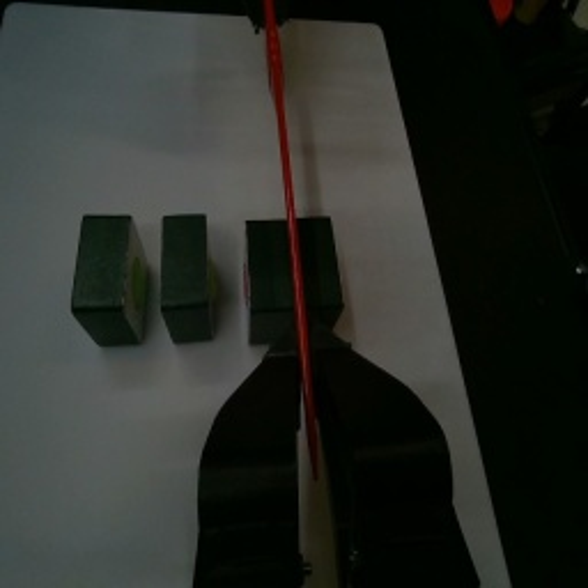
### Work out how far the white board at (138, 141) is from the camera's viewpoint.
20.9 cm.

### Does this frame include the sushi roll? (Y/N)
N.

